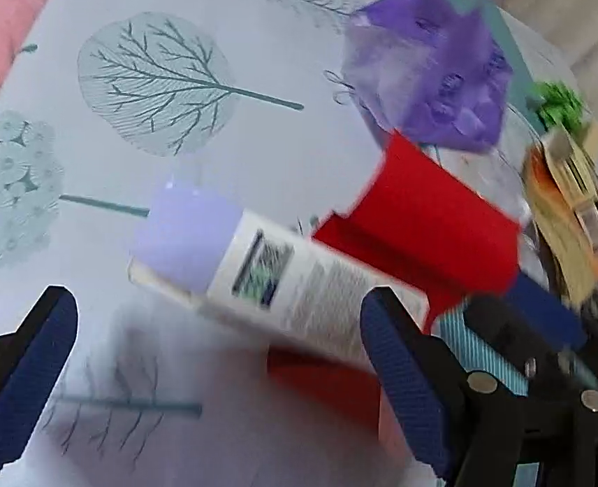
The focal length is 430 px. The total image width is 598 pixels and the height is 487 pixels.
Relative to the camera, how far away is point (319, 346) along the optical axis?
14.8 cm

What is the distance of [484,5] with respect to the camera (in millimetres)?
446

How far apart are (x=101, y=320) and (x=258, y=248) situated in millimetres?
66

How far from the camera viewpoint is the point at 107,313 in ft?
0.496

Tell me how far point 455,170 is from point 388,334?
204 mm

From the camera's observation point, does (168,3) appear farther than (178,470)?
Yes

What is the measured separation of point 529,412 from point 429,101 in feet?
0.620

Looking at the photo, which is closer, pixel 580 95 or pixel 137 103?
pixel 137 103

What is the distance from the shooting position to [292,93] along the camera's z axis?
9.18 inches

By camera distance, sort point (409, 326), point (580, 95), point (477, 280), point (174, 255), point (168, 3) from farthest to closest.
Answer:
1. point (580, 95)
2. point (168, 3)
3. point (477, 280)
4. point (174, 255)
5. point (409, 326)

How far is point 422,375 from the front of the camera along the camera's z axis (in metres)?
0.085

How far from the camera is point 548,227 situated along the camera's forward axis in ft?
0.823

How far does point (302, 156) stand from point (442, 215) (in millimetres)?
86

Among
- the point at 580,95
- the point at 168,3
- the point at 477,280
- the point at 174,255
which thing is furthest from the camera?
the point at 580,95

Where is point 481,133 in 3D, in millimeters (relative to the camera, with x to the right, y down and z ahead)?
(133, -72, 281)

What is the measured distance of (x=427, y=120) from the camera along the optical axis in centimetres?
23.9

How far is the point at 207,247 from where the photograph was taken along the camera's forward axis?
142 mm

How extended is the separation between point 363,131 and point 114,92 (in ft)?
0.466

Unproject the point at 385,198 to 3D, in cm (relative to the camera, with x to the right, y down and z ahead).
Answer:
(3.2, -1.6, 15.8)

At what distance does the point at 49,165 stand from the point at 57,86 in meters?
0.044

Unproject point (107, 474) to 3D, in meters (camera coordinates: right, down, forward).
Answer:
(-0.064, 0.088, 0.131)

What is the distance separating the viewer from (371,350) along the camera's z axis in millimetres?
112

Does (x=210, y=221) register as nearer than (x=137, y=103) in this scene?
Yes
